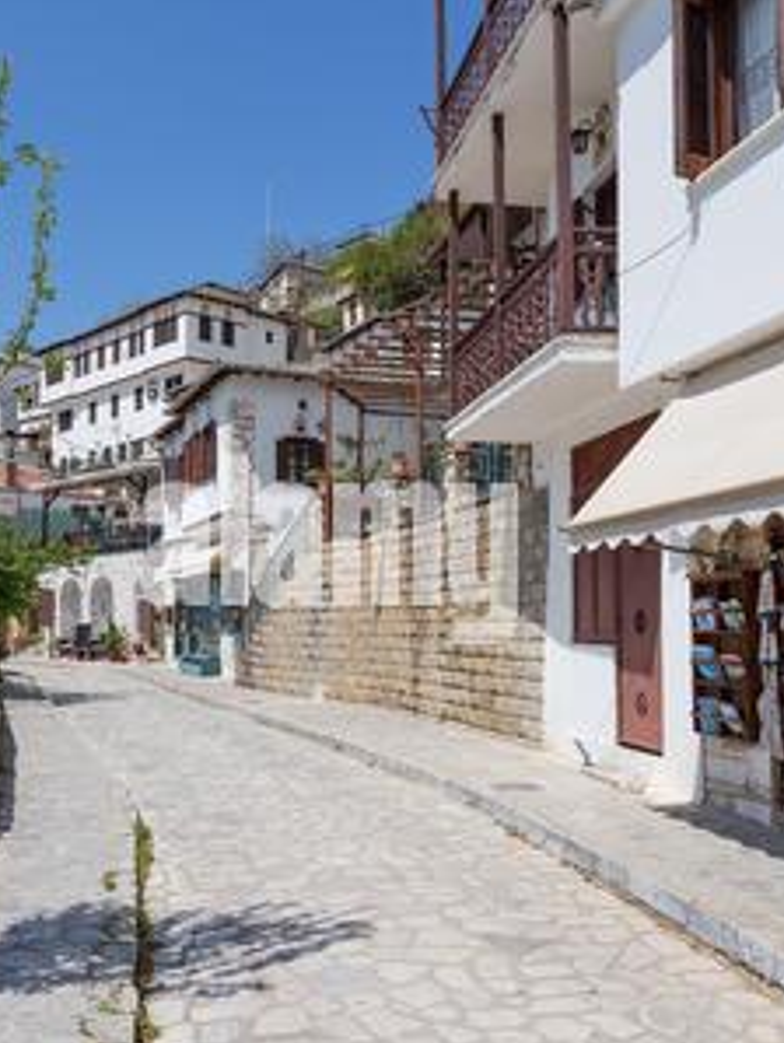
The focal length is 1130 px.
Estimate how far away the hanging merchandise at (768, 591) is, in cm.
851.6
